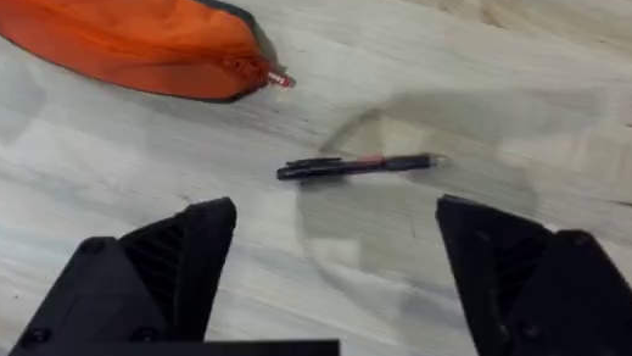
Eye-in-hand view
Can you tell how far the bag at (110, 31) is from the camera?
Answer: The depth is 11.9 in.
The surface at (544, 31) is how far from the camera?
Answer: The depth is 13.4 in.
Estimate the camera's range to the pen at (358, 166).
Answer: Roughly 14.4 in.
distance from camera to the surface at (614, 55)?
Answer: I'd say 13.3 in.
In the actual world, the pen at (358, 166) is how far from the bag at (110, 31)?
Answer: ~8.0 in
